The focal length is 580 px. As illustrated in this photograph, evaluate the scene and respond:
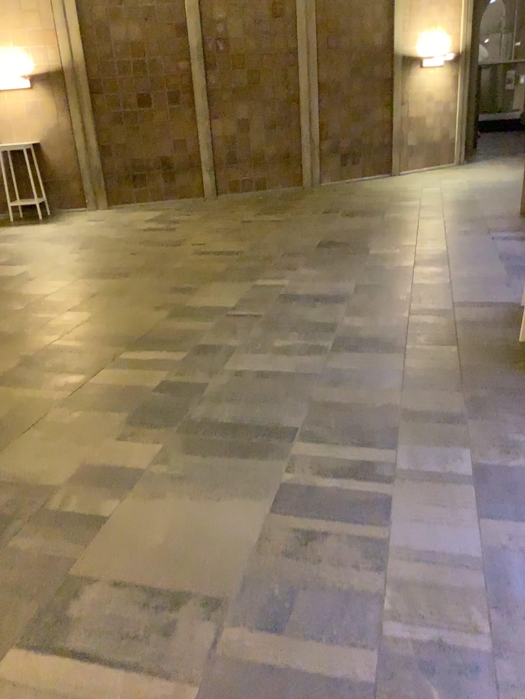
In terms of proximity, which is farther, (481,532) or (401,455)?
(401,455)

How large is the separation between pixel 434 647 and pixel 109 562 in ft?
3.57

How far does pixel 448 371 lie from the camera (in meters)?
3.26

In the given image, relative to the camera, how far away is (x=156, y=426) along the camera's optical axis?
291cm

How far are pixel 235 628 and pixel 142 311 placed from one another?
3.21 m

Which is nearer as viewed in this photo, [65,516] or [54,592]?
[54,592]

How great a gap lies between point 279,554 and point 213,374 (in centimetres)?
158

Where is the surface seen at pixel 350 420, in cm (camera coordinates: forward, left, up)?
(283, -43, -38)

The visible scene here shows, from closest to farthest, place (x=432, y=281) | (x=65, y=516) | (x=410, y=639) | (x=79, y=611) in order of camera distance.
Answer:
(x=410, y=639)
(x=79, y=611)
(x=65, y=516)
(x=432, y=281)

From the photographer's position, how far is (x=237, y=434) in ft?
9.16

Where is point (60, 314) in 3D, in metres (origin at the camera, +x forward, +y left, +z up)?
(4.70, 1.63, 0.23)

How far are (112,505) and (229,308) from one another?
2422mm

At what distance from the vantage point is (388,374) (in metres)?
3.27

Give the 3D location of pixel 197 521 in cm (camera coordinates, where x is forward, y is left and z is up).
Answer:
(219, 24, -68)

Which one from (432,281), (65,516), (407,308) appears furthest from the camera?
(432,281)

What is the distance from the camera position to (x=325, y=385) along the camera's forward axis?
320cm

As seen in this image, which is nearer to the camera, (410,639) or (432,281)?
(410,639)

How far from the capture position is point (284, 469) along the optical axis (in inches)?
97.8

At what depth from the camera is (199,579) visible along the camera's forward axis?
192cm

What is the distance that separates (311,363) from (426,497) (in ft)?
4.51

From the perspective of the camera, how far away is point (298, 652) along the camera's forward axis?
1630 mm

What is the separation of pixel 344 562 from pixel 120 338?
8.55ft

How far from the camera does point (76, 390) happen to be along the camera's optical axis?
3342 mm
